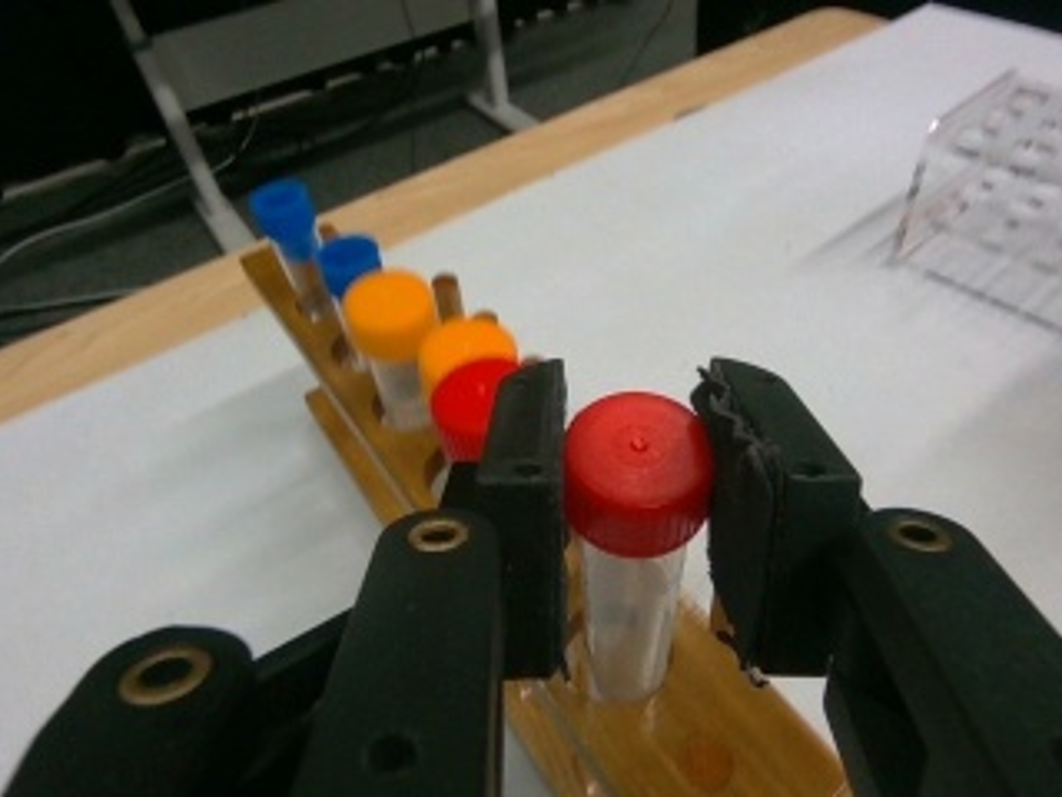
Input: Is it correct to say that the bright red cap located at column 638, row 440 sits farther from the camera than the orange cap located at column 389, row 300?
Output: no
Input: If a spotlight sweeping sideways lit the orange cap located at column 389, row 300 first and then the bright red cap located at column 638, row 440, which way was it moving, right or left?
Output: right
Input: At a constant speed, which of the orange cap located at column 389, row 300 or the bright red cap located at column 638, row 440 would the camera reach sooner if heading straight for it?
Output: the bright red cap
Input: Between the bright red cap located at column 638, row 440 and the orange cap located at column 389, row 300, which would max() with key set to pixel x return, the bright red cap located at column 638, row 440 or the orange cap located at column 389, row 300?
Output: the bright red cap
